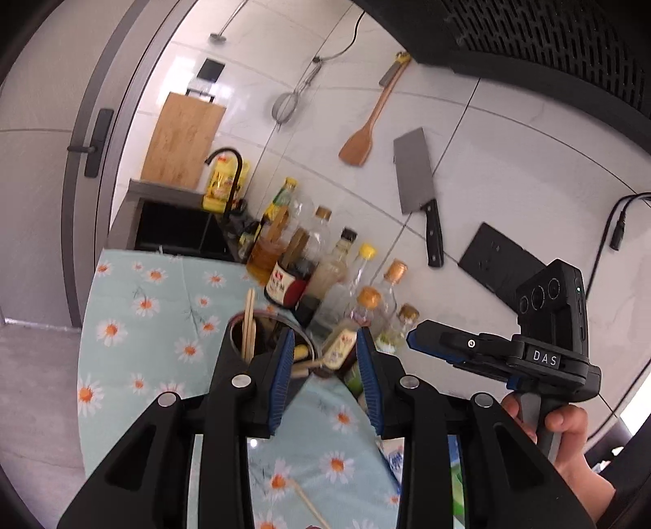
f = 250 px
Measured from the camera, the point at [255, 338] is 0.30 metres away.
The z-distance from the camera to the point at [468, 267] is 0.37 metres.
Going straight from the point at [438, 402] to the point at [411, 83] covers 0.67 metres.
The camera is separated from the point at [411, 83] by 0.47 metres.
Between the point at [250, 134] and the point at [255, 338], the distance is 0.94 metres.
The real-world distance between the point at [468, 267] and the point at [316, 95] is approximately 0.79 metres.
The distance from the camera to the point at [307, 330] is 0.56 metres.
